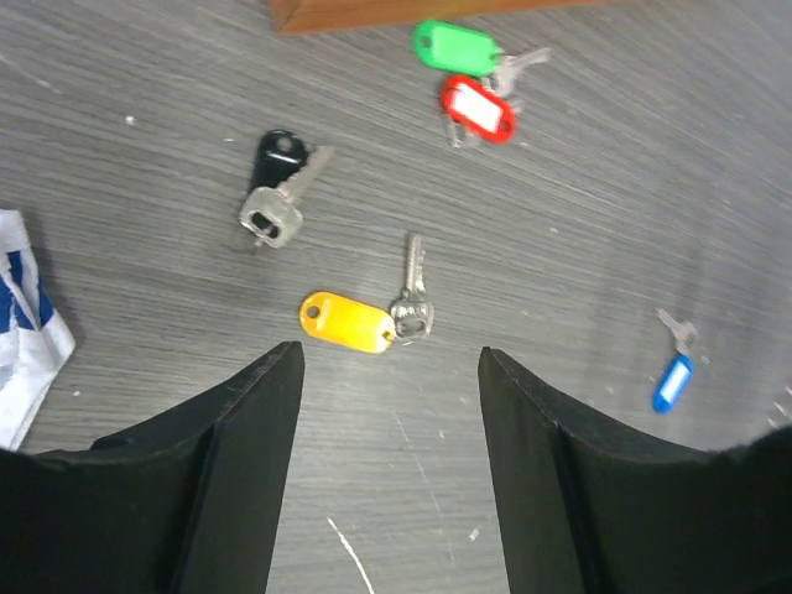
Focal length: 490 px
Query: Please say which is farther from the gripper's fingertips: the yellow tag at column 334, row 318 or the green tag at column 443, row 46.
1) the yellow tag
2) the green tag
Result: 2)
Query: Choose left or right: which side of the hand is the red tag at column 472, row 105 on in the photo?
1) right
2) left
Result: 1)
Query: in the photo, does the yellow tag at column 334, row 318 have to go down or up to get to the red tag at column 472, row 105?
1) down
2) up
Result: 2)
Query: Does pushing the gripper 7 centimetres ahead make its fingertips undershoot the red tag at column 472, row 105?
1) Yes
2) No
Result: 1)
